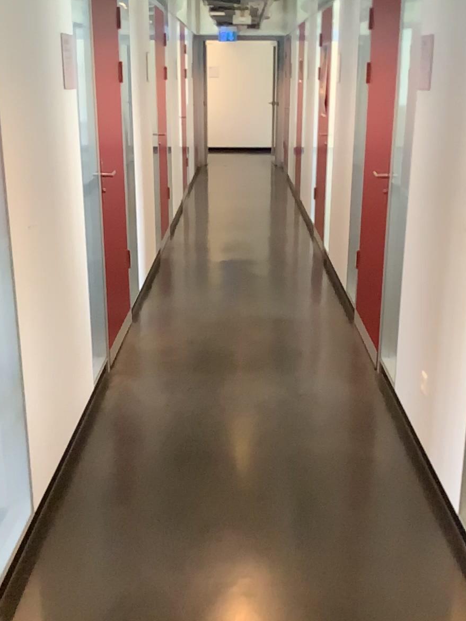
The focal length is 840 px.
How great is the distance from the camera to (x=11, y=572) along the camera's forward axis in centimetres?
263

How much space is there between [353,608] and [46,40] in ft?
7.56

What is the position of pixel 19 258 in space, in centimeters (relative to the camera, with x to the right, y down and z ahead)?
(-70, -17, 280)

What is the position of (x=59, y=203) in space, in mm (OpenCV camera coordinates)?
(-694, -426, 3405)

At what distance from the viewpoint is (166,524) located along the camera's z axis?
304 centimetres

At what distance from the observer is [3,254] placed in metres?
2.62

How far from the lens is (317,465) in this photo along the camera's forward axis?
349 cm

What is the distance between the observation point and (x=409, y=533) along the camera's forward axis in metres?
2.95

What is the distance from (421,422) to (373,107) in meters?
2.01

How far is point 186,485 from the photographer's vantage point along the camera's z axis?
132 inches

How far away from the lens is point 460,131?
3.10 metres

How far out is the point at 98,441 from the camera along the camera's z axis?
12.4ft

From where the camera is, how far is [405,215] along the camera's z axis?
154 inches

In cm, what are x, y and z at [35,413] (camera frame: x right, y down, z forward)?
(-72, 37, 304)
